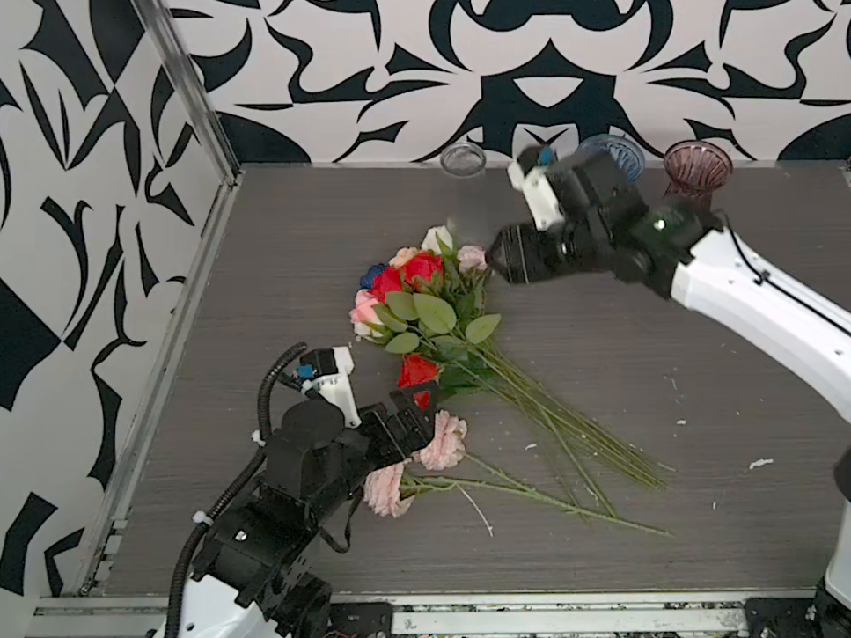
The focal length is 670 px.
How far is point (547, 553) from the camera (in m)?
0.821
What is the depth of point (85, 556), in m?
0.854
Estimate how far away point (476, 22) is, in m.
1.065
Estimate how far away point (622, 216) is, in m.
0.623
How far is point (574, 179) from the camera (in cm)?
62.3
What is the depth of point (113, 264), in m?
0.949
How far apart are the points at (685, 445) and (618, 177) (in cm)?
48.0
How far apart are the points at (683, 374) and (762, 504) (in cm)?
19.7
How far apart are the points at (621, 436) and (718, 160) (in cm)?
41.8
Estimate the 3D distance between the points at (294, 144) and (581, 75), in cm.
54.7
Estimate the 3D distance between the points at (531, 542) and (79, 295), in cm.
66.8
